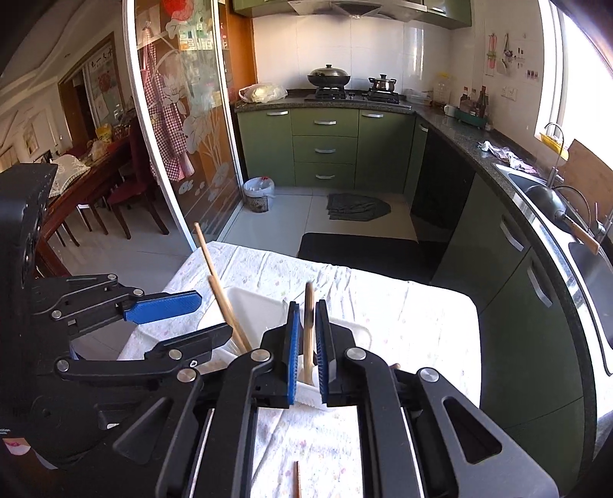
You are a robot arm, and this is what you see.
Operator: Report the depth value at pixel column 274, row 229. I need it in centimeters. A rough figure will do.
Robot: ~168 centimeters
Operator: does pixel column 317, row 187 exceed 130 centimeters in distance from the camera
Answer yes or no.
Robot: yes
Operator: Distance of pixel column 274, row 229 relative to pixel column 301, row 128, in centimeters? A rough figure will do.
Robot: ~76 centimeters
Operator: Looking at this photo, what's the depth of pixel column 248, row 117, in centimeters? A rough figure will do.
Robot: ~149 centimeters
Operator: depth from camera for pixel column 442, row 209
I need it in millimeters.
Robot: ~1024 millimeters
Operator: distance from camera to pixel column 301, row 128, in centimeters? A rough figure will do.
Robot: ~152 centimeters
